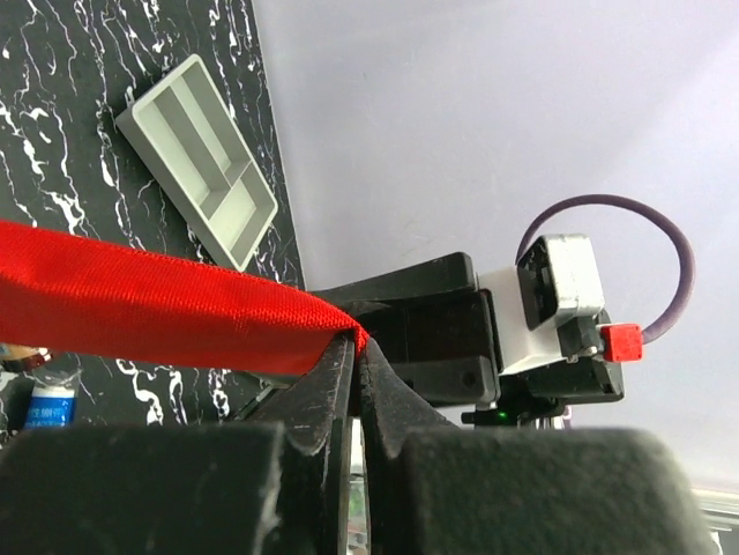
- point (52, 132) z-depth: 40.4 centimeters
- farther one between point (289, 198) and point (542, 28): point (289, 198)
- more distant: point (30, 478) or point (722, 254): point (722, 254)
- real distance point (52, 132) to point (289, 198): 44.6 centimeters
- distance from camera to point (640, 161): 62.9 centimeters
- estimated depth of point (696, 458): 72.1 centimeters
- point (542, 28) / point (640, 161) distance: 23.1 centimeters
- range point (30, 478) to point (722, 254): 80.0 centimeters
